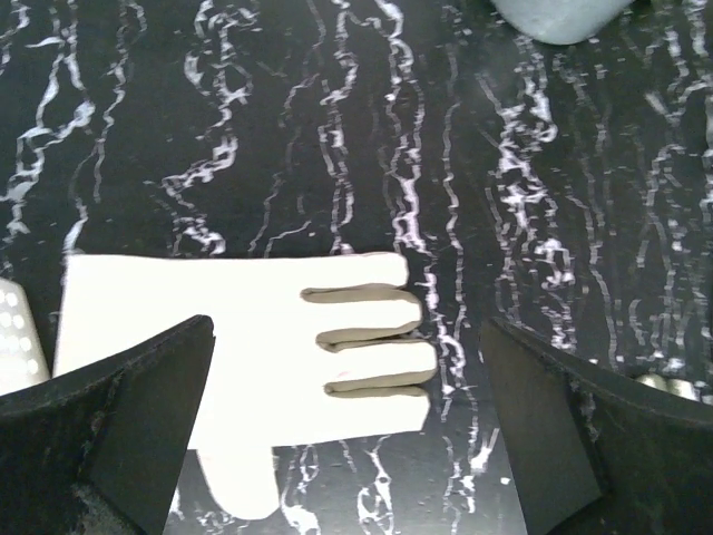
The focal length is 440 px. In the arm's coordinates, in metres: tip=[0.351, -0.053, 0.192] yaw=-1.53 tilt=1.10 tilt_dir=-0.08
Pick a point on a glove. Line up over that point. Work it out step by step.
Glove: pixel (305, 372)
Spot straight below the gripper: (295, 347)
Error right in the image ≈ 0.008 m
Error up in the image ≈ -0.017 m
Image right, in the arm's axes = (cos(yaw), sin(yaw)) = (cos(-1.53), sin(-1.53)) = (0.041, -0.999)
Image up, in the arm's axes = (-sin(yaw), cos(yaw)) = (0.999, 0.041)
Move = error right × image right + error up × image up = 0.008 × (0.041, -0.999) + (-0.017) × (0.999, 0.041) = (-0.017, -0.009) m
New position = tip + move = (0.351, -0.053) + (-0.017, -0.009) = (0.334, -0.062) m
Length of the move = √((-0.017)² + (-0.009)²) = 0.019 m
Lined up already (within 0.02 m)? 0.019 < 0.02, so yes
